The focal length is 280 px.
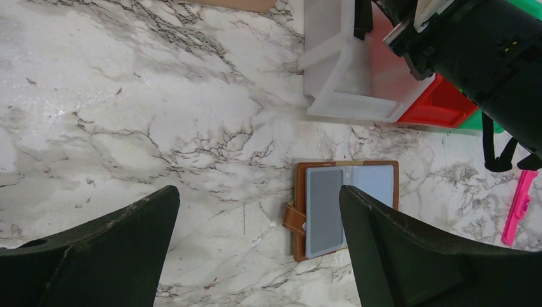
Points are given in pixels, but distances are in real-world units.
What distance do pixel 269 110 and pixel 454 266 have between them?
0.240 metres

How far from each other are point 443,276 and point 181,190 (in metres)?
0.219

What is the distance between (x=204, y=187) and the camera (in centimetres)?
25.4

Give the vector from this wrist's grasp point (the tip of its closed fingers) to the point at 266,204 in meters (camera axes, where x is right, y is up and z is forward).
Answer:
(0.000, -0.030, 0.134)

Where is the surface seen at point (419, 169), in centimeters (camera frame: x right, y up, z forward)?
(20.8, -1.9, 39.2)

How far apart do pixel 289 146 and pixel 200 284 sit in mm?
160

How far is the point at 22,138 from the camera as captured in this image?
19.6 centimetres

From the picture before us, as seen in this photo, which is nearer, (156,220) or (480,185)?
(156,220)

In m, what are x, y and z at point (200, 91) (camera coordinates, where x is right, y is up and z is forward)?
(-0.067, 0.059, 0.252)

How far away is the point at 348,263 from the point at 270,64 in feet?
0.813

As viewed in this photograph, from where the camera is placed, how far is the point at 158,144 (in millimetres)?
237

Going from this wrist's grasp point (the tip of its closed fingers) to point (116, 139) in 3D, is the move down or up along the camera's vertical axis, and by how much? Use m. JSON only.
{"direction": "up", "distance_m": 0.033}

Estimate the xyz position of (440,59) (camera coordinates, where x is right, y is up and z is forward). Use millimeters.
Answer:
(120, 70, 196)

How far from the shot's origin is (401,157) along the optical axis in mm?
374

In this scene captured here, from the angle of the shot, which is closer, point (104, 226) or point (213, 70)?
point (104, 226)

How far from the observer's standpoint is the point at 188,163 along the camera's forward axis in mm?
248

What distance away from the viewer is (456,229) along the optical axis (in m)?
0.434

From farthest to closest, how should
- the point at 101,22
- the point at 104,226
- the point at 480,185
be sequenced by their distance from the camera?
1. the point at 480,185
2. the point at 101,22
3. the point at 104,226

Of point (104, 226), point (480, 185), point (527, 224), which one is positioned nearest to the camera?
point (104, 226)

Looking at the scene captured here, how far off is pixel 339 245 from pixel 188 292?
0.547ft

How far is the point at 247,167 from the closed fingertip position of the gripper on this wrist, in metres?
0.126

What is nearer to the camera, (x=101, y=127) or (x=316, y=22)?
(x=101, y=127)

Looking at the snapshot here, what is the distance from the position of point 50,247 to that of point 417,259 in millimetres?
92

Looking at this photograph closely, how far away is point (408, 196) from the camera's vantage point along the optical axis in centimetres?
38.2

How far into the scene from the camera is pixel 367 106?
0.971 feet

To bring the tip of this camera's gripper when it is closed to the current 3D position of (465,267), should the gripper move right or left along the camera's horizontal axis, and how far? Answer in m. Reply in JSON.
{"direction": "right", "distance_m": 0.046}

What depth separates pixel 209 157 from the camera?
0.840 ft
